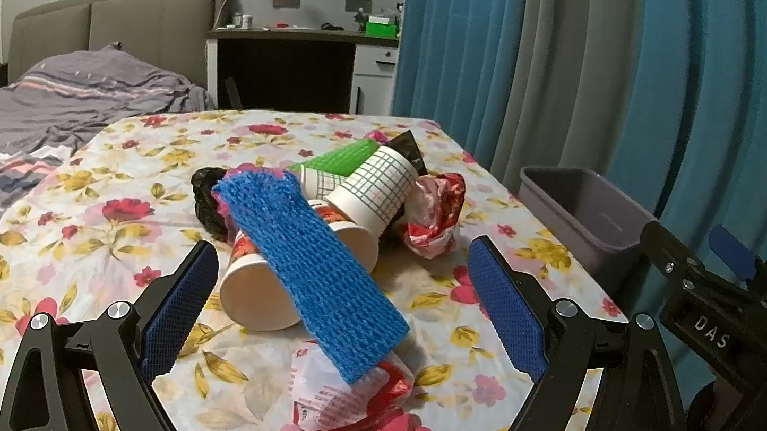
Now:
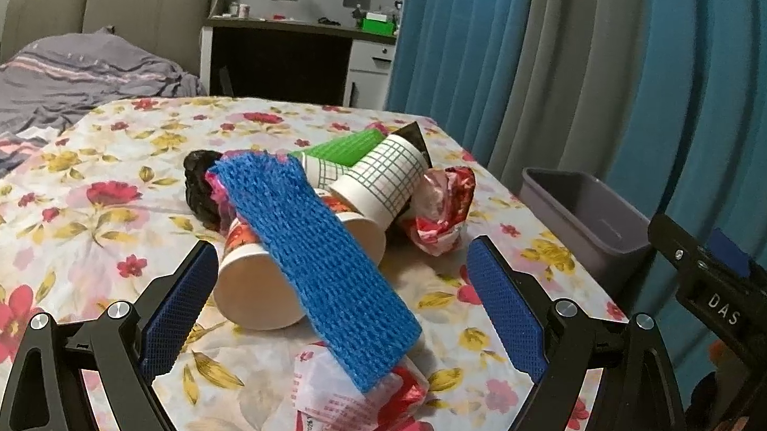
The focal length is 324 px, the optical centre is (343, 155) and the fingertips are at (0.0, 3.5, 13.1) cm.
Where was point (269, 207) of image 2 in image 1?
[266, 221]
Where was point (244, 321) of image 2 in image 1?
[249, 323]
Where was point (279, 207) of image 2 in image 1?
[275, 220]
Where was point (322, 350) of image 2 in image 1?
[315, 347]
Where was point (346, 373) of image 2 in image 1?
[334, 367]
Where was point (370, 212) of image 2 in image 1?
[363, 220]
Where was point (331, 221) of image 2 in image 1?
[324, 231]
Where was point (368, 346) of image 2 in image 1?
[355, 343]
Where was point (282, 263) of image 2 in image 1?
[278, 270]
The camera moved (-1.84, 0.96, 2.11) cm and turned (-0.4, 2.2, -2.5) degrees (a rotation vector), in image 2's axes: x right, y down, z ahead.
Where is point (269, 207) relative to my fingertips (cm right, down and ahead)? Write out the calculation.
Same point in image 1: (266, 221)
Lens distortion: small
Corrected for the turn = (266, 221) rotated by (0.4, -2.2, 2.5) degrees = (250, 216)
Disparity in x = 250 - 269 = -19 px
Pixels from centre = 250 - 343 = -93 px
Depth = (focal length * move right - pixels from centre * move ahead) / disparity = (324 * (-1.84) - (-93) * 2.11) / (-19) = (-596.16 - (-196.23)) / (-19) = -399.93 / (-19) = 21.0 cm
Right of the camera = (x - centre x) * depth / focal length = (269 - 343) * 21.0 / 324 = -4.8 cm
Down from the camera = (y - centre y) * depth / focal length = (207 - 155) * 21.0 / 324 = 3.4 cm
From the fingertips = (right, down, depth) - fingertips = (-4.8, 3.4, 21.0) - (0.0, 3.5, 13.1) = (-4.8, -0.1, 7.9) cm
Would closing now pinch that exact spot? no
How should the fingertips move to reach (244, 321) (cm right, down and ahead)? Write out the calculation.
Same point in image 1: (249, 323)
Lens distortion: too large to triangulate
Estimated depth ≈ 20.1 cm
Right of the camera ≈ -7.0 cm
Down from the camera ≈ 11.8 cm
From the fingertips = (right, down, depth) - fingertips = (-7.0, 11.8, 20.1) - (0.0, 3.5, 13.1) = (-7.0, 8.3, 7.0) cm
Would closing now pinch that exact spot? no
